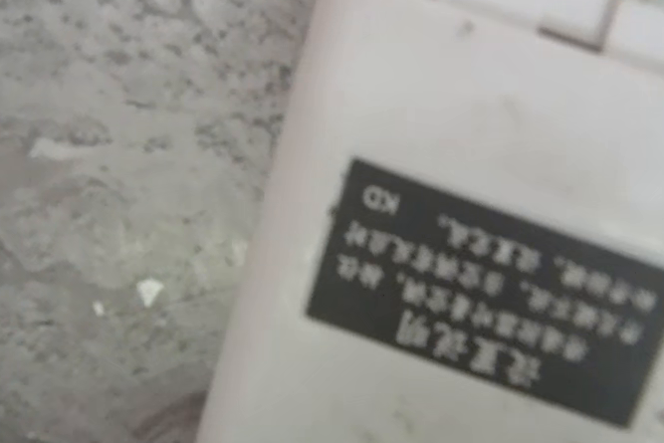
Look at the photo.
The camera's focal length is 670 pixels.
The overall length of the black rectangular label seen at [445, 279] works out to 3.6 centimeters.
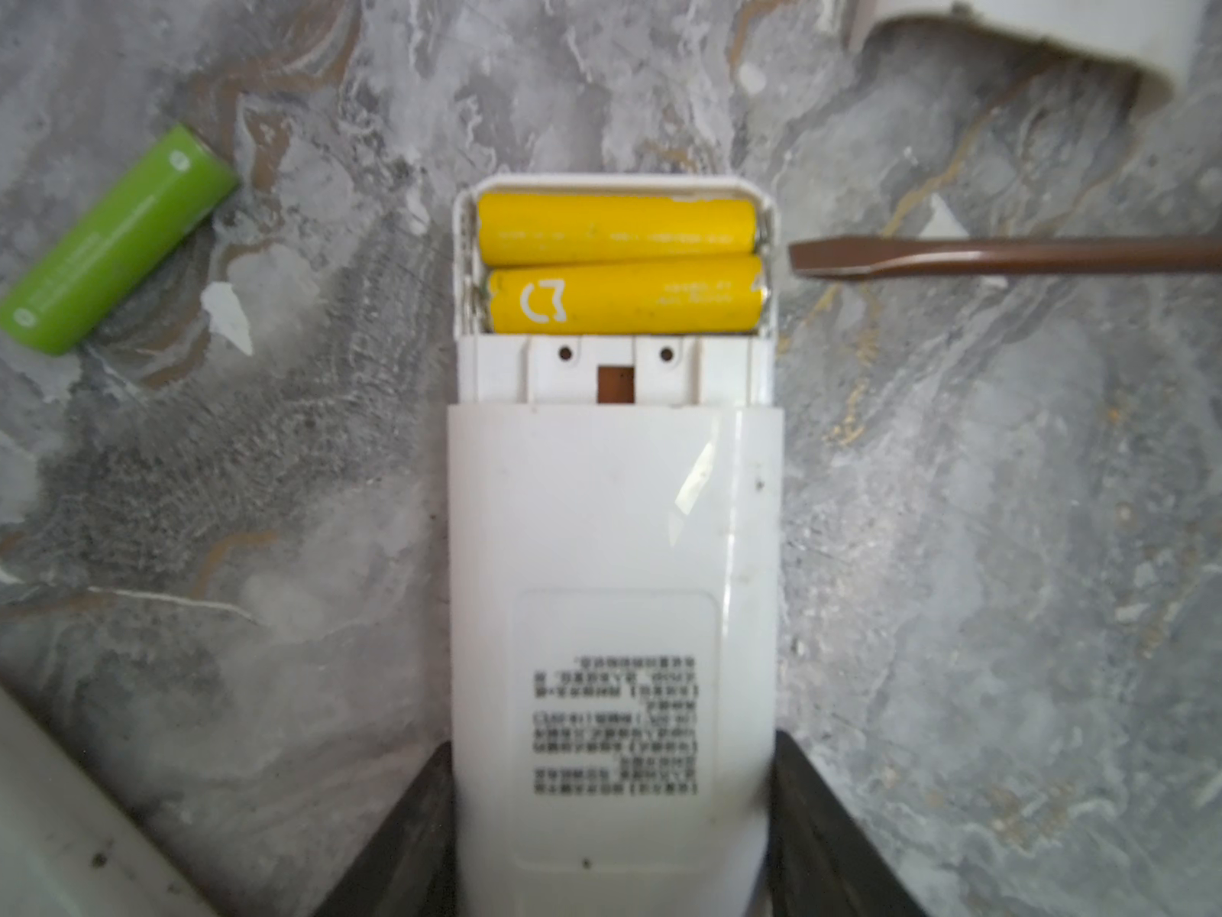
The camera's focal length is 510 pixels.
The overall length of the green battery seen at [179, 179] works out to 4.3 centimeters.
